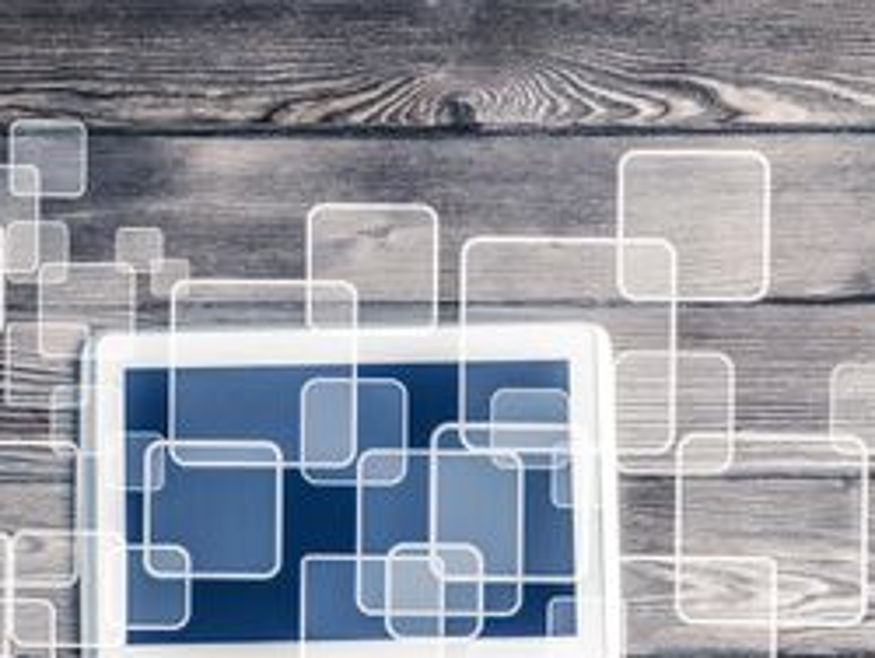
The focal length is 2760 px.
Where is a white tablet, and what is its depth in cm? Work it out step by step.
Location: (351, 509)
Opposite edges: (78, 516), (610, 502)
Span in the image = sqrt((610 - 78)^2 + (516 - 502)^2) = 532 px
Real span: about 25.1 cm
Distance = focal length * real span / span in the image = 2760 * 25.1 / 532 = 130.2 cm
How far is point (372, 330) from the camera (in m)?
1.31
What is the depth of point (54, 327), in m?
1.33
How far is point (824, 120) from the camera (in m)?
1.33
